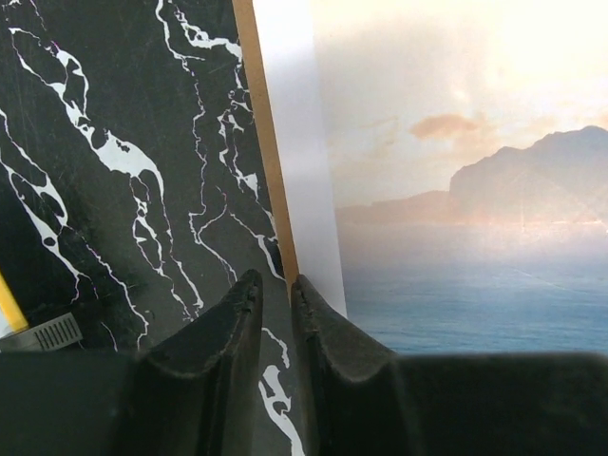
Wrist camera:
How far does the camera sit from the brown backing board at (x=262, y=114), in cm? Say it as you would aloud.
fourteen centimetres

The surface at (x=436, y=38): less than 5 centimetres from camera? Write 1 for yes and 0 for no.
0

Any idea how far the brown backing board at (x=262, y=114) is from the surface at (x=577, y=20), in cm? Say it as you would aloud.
nine centimetres

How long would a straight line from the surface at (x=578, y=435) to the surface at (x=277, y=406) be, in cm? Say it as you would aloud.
sixteen centimetres

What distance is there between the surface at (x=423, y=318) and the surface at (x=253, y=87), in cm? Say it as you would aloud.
ten centimetres

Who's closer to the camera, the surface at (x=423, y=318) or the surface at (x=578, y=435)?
the surface at (x=578, y=435)

